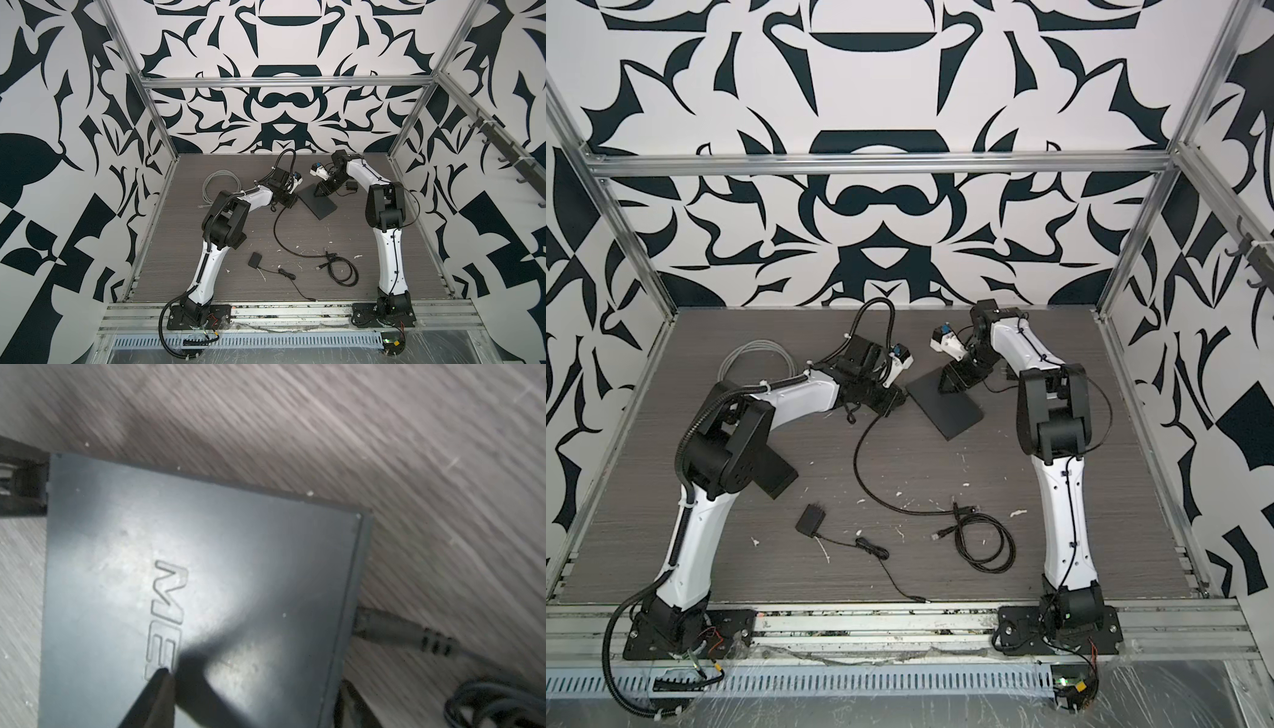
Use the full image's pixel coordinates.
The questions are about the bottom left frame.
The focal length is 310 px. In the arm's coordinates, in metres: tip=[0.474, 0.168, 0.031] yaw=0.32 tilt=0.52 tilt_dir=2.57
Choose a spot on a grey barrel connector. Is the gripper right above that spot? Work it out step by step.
Grey barrel connector: at (391, 626)
Spot straight below the gripper: (260, 694)
Error right in the picture ≈ 0.037 m
Error up in the picture ≈ 0.020 m
Picture right, in the arm's axes = (cos(yaw), sin(yaw)) = (cos(0.32), sin(0.32)) = (0.949, 0.315)
Picture up, in the arm's axes = (-sin(yaw), cos(yaw)) = (-0.315, 0.949)
Move = error right × picture right + error up × picture up = 0.037 × (0.949, 0.315) + 0.020 × (-0.315, 0.949) = (0.029, 0.031) m
Goal = tip + move = (0.474, 0.168) + (0.029, 0.031) = (0.503, 0.199) m
Distance to move = √(0.029² + 0.031²) = 0.042 m
Lined up (within 0.02 m)? 0.042 ≥ 0.02, so no
